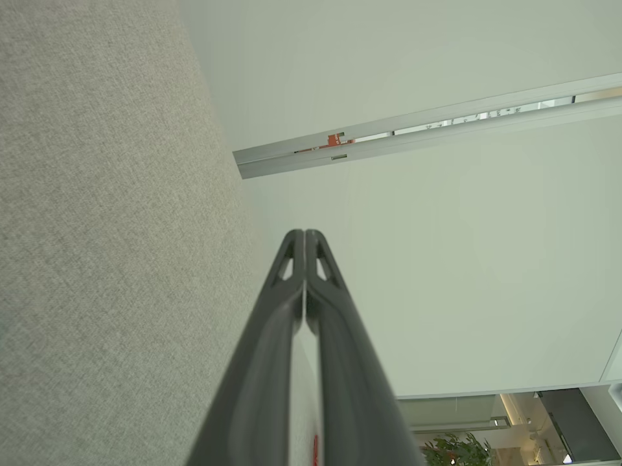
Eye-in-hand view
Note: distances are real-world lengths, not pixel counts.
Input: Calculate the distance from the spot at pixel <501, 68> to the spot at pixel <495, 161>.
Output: 7.5 inches
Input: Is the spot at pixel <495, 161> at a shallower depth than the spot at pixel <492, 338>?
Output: yes
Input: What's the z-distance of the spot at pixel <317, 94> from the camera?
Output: 25.0 inches
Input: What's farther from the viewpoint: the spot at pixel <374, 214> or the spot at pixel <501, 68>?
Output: the spot at pixel <374, 214>
